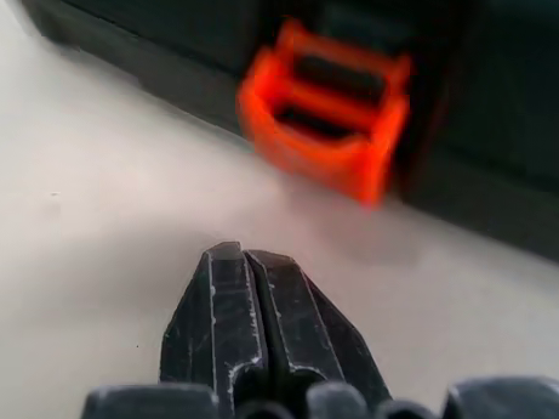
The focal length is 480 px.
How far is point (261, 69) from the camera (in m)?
0.093
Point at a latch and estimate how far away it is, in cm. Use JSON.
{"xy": [326, 111], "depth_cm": 9.4}
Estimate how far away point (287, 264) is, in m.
0.088
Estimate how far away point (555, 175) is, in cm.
8.0
